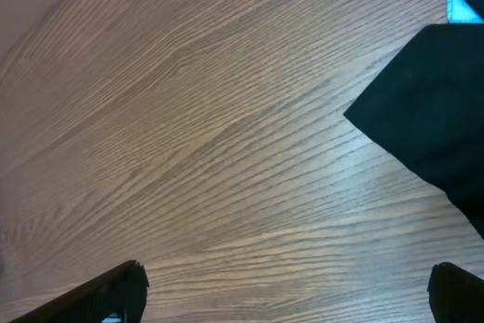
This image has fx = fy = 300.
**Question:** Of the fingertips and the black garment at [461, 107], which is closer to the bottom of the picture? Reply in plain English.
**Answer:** The fingertips are closer to the bottom edge than the black garment at [461, 107].

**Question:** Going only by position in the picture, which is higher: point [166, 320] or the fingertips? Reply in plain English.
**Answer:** The fingertips are higher in the picture.

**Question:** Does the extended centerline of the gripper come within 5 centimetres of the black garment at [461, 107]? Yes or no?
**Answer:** No.

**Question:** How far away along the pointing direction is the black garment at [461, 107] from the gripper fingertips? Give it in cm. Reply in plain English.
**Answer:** Along the gripper's pointing direction, the black garment at [461, 107] lies ahead of the fingertips by 14.8 centimetres.

